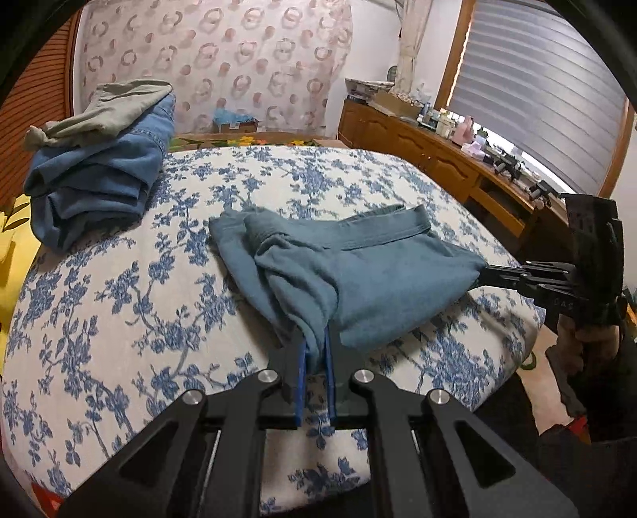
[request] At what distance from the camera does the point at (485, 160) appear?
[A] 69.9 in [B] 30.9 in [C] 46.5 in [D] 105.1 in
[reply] [C]
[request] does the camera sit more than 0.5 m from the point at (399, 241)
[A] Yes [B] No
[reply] [B]
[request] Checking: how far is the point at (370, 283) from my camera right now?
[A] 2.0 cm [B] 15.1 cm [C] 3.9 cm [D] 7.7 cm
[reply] [B]
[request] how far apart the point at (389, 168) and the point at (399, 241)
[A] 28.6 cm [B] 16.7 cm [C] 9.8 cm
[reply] [A]
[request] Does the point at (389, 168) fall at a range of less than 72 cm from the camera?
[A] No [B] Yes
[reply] [B]
